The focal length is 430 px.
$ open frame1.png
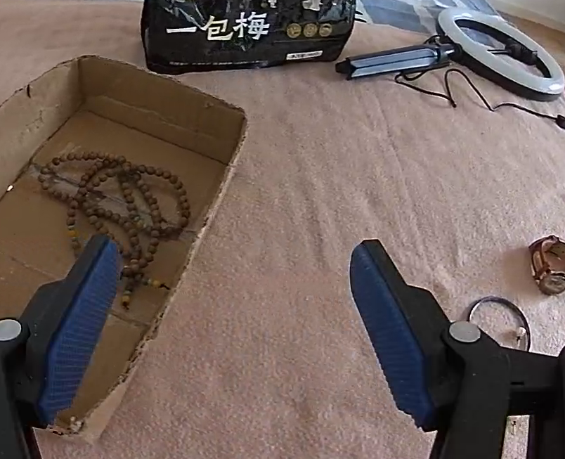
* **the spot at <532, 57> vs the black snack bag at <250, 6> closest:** The black snack bag at <250, 6>.
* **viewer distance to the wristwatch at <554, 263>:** 358mm.
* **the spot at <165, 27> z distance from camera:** 377mm.
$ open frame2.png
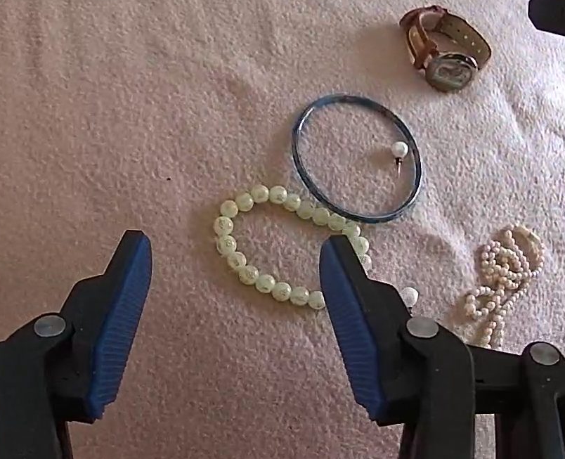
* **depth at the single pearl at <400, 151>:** 211mm.
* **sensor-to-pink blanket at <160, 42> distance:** 200mm.
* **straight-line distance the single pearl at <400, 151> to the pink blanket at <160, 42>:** 135mm.
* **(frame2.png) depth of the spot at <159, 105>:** 187mm.
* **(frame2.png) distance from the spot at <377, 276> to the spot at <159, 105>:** 126mm.
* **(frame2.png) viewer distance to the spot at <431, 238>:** 206mm.
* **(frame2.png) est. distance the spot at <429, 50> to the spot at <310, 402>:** 196mm.
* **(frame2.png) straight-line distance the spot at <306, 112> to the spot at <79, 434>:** 175mm.
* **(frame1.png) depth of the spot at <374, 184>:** 391mm.
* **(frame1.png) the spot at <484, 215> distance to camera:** 397mm.
